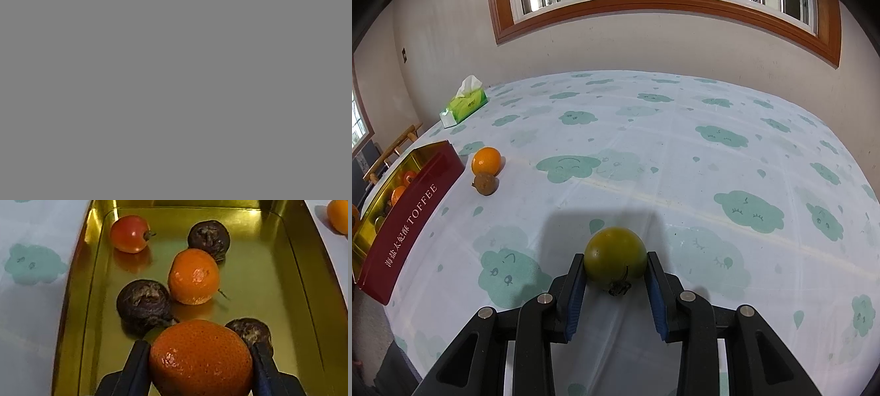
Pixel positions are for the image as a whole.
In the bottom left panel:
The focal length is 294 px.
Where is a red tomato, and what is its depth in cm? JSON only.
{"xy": [129, 234], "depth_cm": 22.7}
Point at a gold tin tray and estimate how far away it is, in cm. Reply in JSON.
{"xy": [321, 283], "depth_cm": 20.4}
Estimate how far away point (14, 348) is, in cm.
18.5
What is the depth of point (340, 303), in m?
0.18
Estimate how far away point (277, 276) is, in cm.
24.4
